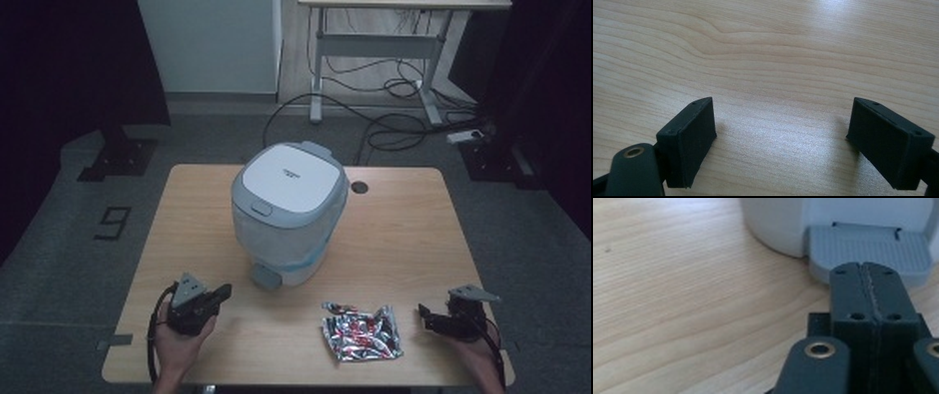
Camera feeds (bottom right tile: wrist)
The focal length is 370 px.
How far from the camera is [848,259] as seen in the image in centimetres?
19.1

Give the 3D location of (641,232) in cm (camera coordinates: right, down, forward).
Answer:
(-7.8, -4.1, 25.3)

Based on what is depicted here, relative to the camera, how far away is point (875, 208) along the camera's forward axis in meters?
0.20

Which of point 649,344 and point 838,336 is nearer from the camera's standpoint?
point 838,336

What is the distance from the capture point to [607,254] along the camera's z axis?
23.9 cm

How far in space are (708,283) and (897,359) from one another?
157 mm

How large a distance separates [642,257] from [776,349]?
104 millimetres

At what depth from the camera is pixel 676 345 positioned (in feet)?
0.64

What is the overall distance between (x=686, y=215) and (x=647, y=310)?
0.08 m

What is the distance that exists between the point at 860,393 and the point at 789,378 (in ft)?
0.08

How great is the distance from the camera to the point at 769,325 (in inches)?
7.91

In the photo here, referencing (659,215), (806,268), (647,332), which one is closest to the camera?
(647,332)

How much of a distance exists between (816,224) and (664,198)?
12.2 centimetres

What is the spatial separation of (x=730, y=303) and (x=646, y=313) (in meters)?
0.04

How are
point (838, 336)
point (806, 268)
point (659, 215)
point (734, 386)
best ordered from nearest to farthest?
point (838, 336) → point (734, 386) → point (806, 268) → point (659, 215)

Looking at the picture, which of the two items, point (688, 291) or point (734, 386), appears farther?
point (688, 291)

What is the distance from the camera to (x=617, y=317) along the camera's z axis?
20.8cm

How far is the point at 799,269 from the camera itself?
228 millimetres

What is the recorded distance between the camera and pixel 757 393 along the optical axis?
17.5cm

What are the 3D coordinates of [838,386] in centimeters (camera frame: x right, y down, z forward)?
(1.3, 1.6, 6.4)

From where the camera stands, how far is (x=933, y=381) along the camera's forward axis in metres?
0.06

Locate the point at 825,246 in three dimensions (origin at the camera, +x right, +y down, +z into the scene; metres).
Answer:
(0.033, -0.027, 0.199)

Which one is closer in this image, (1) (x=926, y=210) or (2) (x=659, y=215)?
(1) (x=926, y=210)
